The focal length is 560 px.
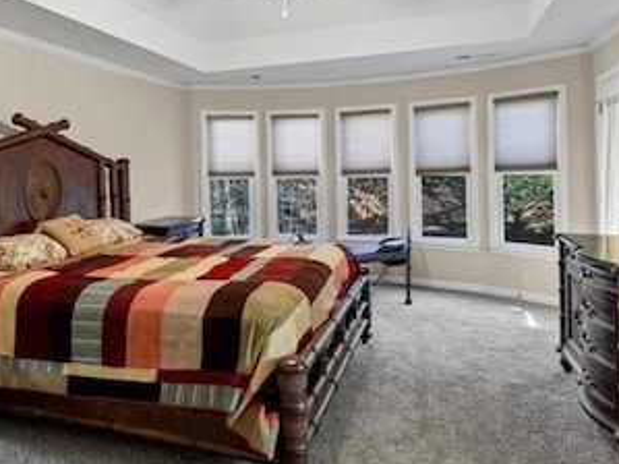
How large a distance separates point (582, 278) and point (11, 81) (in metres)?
4.12

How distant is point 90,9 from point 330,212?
3.76 m

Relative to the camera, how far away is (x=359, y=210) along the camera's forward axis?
685 centimetres

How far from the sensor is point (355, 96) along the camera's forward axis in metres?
6.60

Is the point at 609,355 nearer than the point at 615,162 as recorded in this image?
Yes

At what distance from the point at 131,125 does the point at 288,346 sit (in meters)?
3.78

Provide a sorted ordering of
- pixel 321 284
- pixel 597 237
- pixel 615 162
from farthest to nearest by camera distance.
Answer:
pixel 615 162 → pixel 597 237 → pixel 321 284

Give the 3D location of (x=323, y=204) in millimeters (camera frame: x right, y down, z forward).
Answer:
(142, -369, 6837)

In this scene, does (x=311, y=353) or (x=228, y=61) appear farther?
(x=228, y=61)

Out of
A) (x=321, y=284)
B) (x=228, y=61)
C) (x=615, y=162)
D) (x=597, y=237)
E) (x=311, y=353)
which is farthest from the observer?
(x=228, y=61)

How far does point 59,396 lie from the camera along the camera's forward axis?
9.52 feet

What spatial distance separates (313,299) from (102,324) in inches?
43.3

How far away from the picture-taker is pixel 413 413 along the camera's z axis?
343 cm

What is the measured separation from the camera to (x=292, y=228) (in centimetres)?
703

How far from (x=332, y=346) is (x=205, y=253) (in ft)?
4.01

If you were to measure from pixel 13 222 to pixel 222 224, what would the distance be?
130 inches

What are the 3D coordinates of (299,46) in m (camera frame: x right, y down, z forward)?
(-0.12, -1.93, 5.62)

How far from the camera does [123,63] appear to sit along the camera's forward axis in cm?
519

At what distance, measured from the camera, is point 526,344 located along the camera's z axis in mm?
4646

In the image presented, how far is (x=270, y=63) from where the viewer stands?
5723 millimetres

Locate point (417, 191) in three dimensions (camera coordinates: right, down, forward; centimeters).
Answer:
(119, -50, 657)

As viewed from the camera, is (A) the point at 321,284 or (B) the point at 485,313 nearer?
(A) the point at 321,284

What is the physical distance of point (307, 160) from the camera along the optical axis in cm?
686
